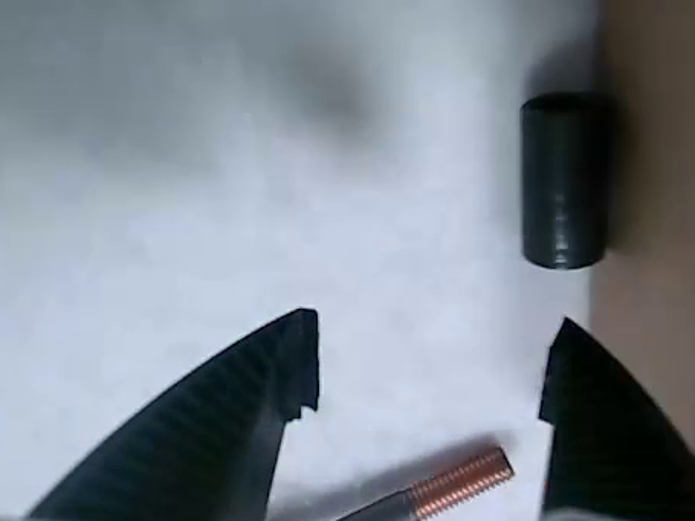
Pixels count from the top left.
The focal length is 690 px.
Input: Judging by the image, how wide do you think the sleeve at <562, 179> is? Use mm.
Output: ~19 mm.
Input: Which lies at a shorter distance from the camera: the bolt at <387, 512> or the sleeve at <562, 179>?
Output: The sleeve.
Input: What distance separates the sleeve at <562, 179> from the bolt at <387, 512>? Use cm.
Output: ~10.0 cm.
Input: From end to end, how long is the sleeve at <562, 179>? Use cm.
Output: ~3.8 cm.
